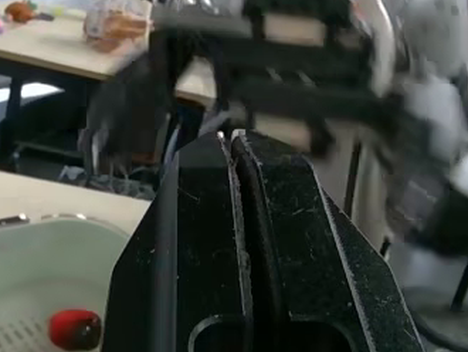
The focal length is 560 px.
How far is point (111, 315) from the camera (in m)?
0.060
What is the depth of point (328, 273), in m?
0.061
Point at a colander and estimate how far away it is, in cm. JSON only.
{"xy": [7, 339], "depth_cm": 34.8}
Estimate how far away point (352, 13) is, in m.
0.186
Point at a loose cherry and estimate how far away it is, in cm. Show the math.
Location: (74, 331)
Edge pixels: (75, 310), (75, 351)
Size in pixels = 351 - 310 = 41 px
Real size ≈ 2.6 cm
Distance from the camera = focal length * real size / size in pixels = 560 * 2.6 / 41 = 35.5 cm
